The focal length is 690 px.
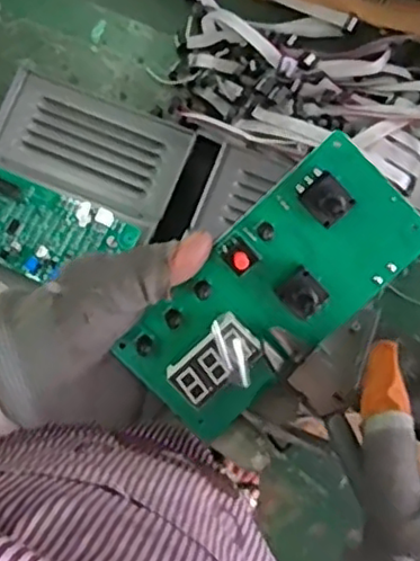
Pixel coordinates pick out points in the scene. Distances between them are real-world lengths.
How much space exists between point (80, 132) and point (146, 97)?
0.271 feet

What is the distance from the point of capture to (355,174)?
0.948 ft

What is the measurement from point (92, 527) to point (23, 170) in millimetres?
274

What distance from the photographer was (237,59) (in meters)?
0.595

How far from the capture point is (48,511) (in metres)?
0.388

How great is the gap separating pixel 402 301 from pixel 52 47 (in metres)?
0.377

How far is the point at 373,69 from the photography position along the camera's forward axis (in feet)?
1.922

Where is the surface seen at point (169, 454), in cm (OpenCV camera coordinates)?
(-3.1, 12.8, 53.6)

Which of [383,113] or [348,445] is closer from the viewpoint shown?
[348,445]

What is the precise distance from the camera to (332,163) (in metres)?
0.287

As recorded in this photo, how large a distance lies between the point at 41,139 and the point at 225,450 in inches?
12.61

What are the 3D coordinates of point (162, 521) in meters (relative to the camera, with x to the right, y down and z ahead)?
(-0.029, 0.142, 0.434)

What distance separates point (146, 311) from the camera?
304mm

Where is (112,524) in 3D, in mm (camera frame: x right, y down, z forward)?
(-55, 134, 403)

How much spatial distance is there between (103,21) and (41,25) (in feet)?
0.187

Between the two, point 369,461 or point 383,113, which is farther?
point 383,113

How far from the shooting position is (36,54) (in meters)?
0.600

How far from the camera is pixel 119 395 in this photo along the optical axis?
322mm

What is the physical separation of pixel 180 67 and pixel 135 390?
0.361 meters

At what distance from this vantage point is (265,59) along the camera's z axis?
22.83 inches
